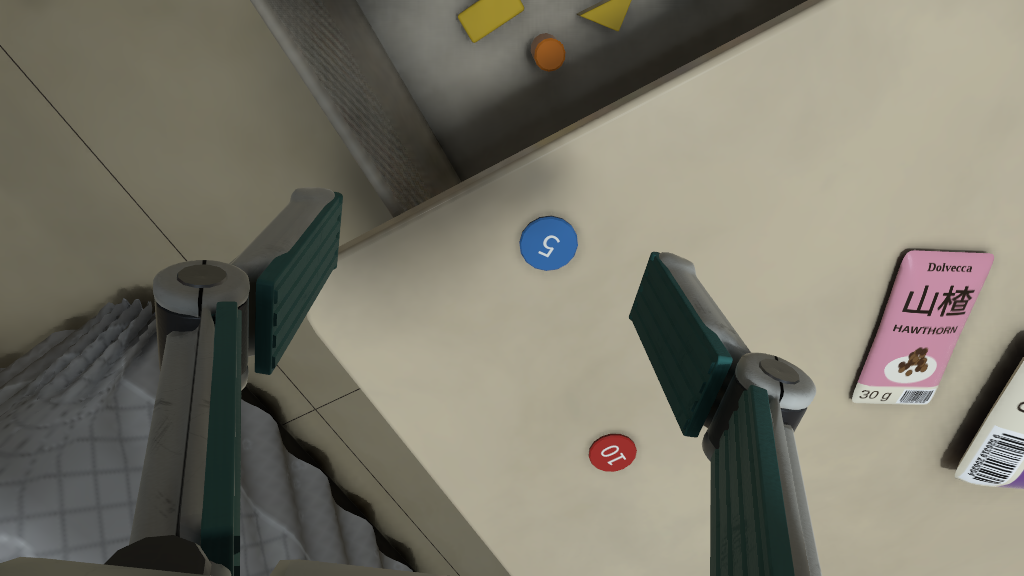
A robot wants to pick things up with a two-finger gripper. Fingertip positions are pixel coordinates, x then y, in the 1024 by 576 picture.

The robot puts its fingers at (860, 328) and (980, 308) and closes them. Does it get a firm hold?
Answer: Yes

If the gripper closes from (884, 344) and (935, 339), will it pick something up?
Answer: No

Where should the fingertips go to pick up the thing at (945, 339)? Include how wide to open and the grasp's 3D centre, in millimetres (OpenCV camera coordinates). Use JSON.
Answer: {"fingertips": [[858, 332], [969, 333]], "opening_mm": 77, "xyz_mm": [272, 30, 404]}

